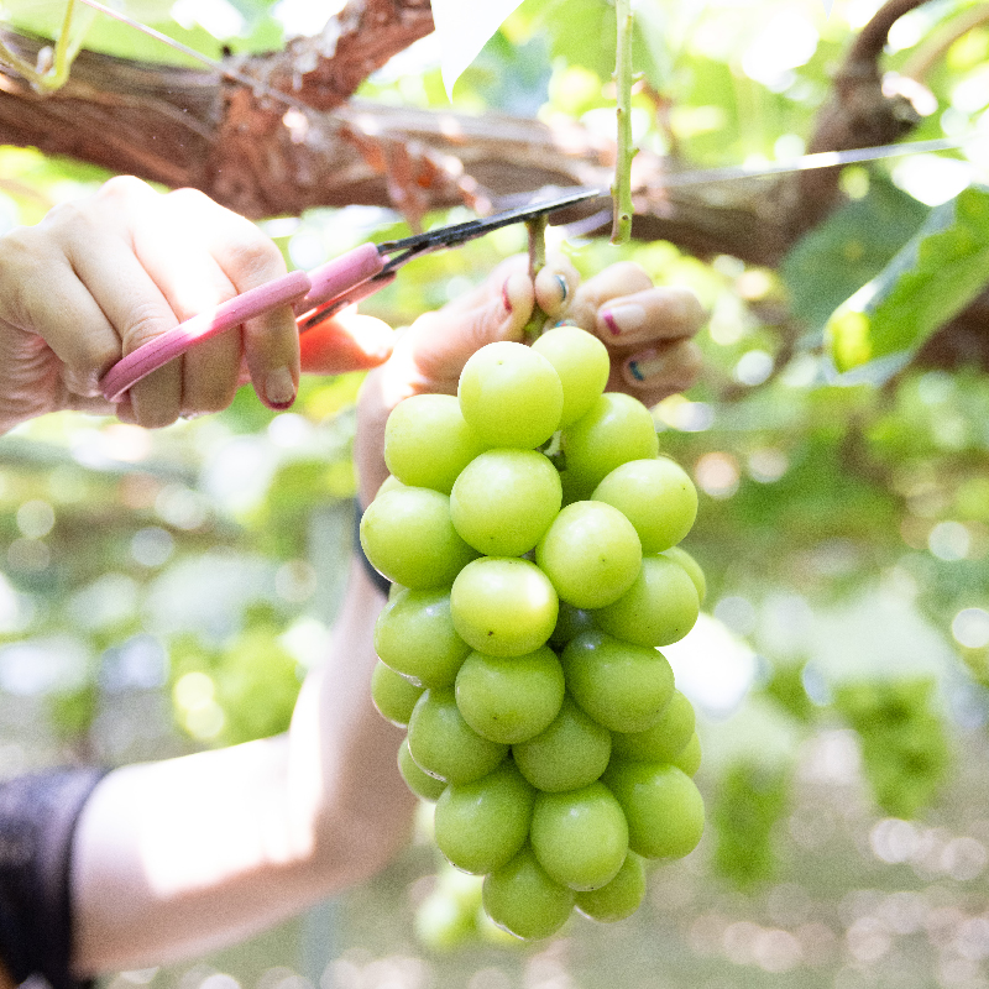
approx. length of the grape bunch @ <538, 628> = 166mm
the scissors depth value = 385mm
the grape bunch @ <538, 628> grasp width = 93mm
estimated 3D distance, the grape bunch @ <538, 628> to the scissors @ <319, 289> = 124mm
